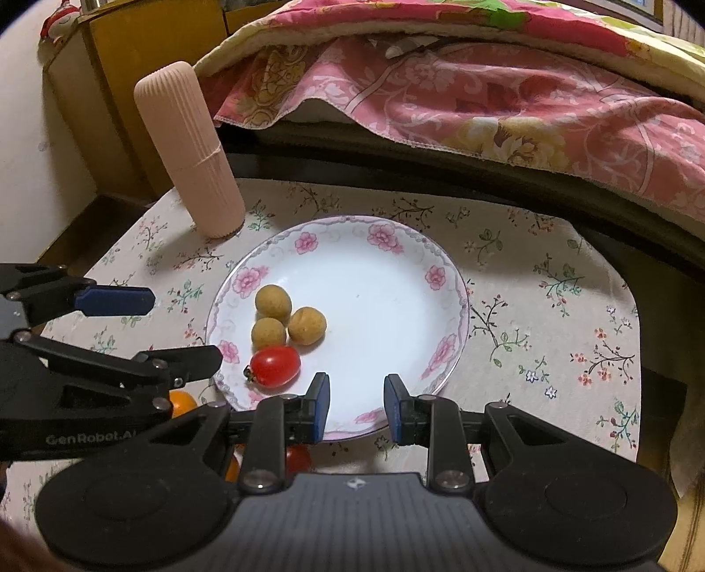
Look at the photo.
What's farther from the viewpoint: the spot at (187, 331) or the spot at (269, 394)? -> The spot at (187, 331).
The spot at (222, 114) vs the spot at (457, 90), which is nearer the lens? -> The spot at (457, 90).
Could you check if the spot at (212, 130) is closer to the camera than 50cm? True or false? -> True.
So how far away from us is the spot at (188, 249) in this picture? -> 32.4cm.
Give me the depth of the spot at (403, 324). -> 23.2cm.
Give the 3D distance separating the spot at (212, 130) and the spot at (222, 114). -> 4.0cm.
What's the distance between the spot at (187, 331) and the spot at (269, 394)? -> 11.2cm.
